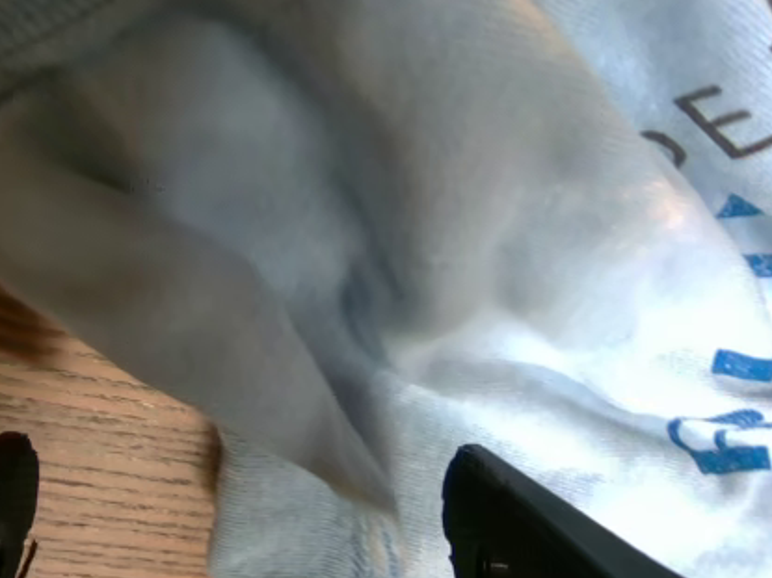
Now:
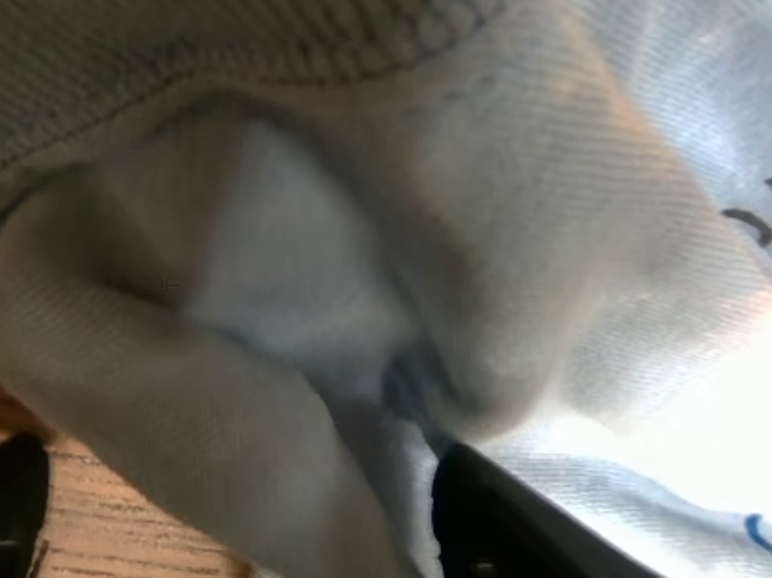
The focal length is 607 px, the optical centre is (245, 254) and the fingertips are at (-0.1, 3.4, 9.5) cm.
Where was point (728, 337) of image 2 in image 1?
[633, 230]
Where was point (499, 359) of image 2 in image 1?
[432, 246]
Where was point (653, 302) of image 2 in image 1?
[565, 194]
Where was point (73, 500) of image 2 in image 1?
[52, 413]
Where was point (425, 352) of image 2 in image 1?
[373, 255]
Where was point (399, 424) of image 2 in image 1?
[355, 331]
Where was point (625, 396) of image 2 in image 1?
[551, 295]
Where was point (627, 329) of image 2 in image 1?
[547, 223]
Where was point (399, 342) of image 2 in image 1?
[351, 250]
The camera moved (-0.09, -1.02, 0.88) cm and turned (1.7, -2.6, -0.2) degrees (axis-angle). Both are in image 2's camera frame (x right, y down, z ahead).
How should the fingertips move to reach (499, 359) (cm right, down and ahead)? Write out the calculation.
Same point in image 1: (432, 246)
Lens distortion: small
Without the rotation = (432, 246) rotated by (-1.7, 2.6, 0.2) degrees = (463, 265)
Disparity in y = 265 - 359 = -94 px
Pixels from centre = 265 - 254 = 11 px
Depth = (focal length · move down - pixels from centre · move ahead) / disparity = (607 · (-1.02) - 11 · 0.88) / (-94) = (-619.14 - 9.68) / (-94) = -628.82 / (-94) = 6.7 cm
Right of the camera = (x - centre x) · depth / focal length = (499 - 245) · 6.7 / 607 = 2.8 cm
Down from the camera = (y - centre y) · depth / focal length = (359 - 254) · 6.7 / 607 = 1.2 cm
Offset = (right, down, depth) - fingertips = (2.8, 1.2, 6.7) - (-0.1, 3.4, 9.5) = (2.9, -2.2, -2.8) cm
Is that point where the fingertips would close? no
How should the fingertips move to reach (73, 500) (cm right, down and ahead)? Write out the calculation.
Same point in image 1: (52, 413)
Lens distortion: small
Without the rotation = (52, 413) rotated by (-1.7, 2.6, 0.2) degrees = (80, 430)
Disparity in y = 430 - 500 = -70 px
Pixels from centre = 430 - 254 = 176 px
Depth = (focal length · move down - pixels from centre · move ahead) / disparity = (607 · (-1.02) - 176 · 0.88) / (-70) = (-619.14 - 154.88) / (-70) = -774.02 / (-70) = 11.1 cm
Right of the camera = (x - centre x) · depth / focal length = (73 - 245) · 11.1 / 607 = -3.1 cm
Down from the camera = (y - centre y) · depth / focal length = (500 - 254) · 11.1 / 607 = 4.5 cm
Offset = (right, down, depth) - fingertips = (-3.1, 4.5, 11.1) - (-0.1, 3.4, 9.5) = (-3.0, 1.1, 1.6) cm
Is that point where the fingertips would close? maybe
